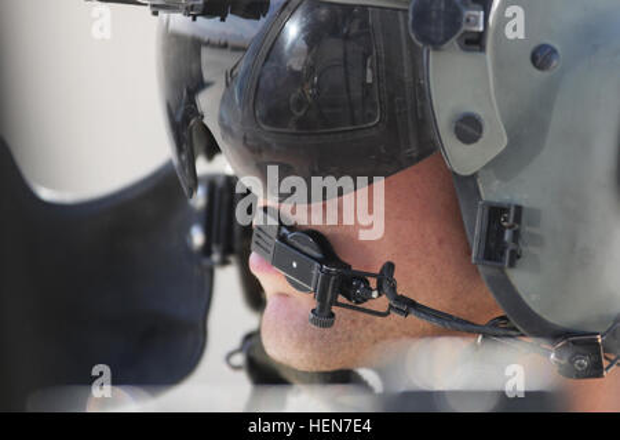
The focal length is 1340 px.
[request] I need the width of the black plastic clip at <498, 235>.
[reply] 1.9 cm
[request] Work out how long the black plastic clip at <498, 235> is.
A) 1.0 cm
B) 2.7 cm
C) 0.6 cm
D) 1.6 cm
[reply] B)
